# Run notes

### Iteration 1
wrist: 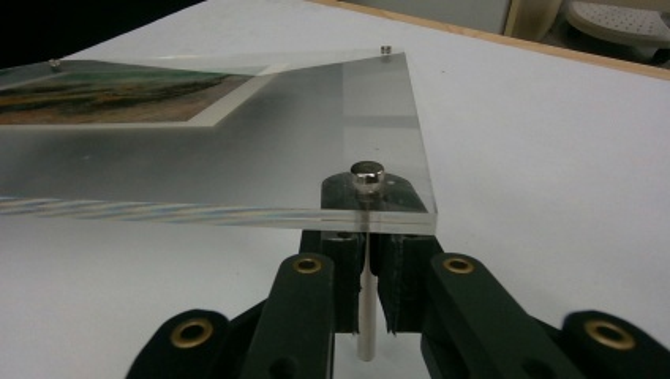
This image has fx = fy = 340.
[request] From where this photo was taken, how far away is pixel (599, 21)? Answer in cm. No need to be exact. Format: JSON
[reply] {"answer_cm": 130}
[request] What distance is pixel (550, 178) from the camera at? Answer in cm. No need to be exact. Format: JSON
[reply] {"answer_cm": 17}
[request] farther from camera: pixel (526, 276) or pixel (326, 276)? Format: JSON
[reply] {"answer": "pixel (526, 276)"}
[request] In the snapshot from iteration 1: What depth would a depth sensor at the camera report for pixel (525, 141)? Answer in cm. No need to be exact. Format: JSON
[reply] {"answer_cm": 19}

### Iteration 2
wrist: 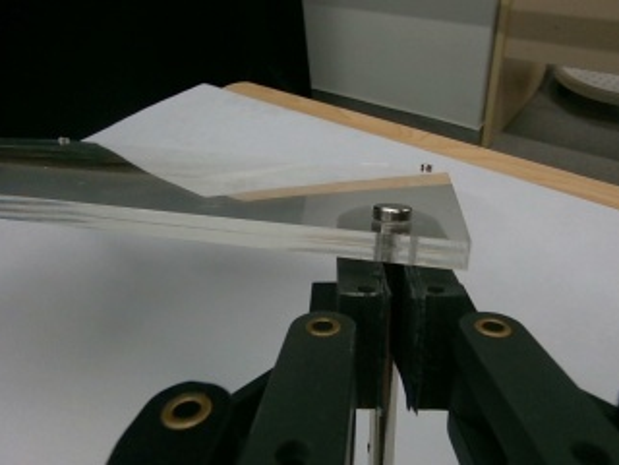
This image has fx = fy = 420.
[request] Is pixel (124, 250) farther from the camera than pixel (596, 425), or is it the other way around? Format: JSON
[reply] {"answer": "pixel (124, 250)"}
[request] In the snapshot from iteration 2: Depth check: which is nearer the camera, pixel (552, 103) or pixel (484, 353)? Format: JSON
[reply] {"answer": "pixel (484, 353)"}
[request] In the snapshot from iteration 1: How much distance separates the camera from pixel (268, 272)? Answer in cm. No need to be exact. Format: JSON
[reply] {"answer_cm": 15}
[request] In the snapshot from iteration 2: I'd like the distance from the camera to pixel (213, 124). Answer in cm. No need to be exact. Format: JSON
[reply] {"answer_cm": 47}
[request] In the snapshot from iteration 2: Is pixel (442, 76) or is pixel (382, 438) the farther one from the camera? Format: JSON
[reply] {"answer": "pixel (442, 76)"}
